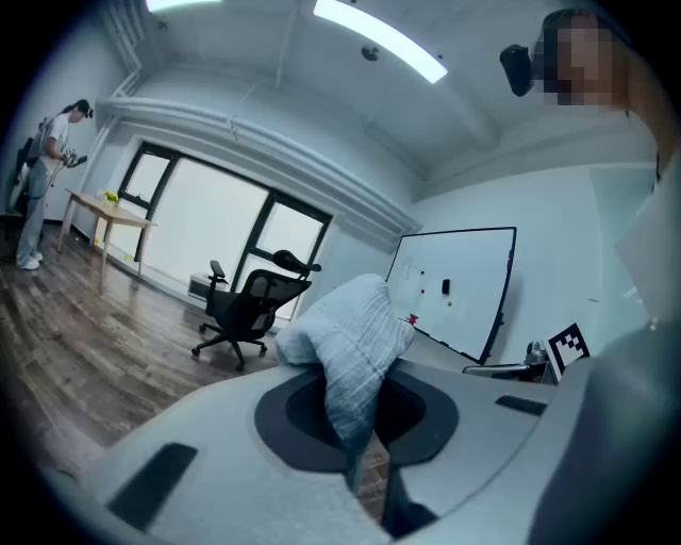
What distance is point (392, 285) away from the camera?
5.571ft

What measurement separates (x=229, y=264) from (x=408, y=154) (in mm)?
3211

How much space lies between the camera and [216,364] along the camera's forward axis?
970 mm

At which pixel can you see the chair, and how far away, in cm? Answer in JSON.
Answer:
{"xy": [250, 302], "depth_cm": 96.2}

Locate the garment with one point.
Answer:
[356,342]

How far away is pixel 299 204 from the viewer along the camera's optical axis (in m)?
2.142

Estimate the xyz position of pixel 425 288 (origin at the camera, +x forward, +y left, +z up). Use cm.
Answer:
(129.8, -68.6, -14.8)

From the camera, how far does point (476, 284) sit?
35.90 inches

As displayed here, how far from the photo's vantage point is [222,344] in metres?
1.233

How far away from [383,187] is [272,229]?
1.685m

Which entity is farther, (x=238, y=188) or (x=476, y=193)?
(x=238, y=188)

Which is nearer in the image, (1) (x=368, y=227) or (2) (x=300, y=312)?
(2) (x=300, y=312)

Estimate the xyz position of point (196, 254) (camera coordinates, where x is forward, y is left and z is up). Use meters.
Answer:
(1.718, 2.017, 0.229)

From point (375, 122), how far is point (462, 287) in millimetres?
2531

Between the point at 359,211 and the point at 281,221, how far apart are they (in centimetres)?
110.7

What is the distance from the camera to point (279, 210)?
6.844ft

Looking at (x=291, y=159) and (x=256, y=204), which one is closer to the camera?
(x=291, y=159)

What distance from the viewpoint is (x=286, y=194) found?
2.034 meters

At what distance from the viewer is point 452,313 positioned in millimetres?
1000
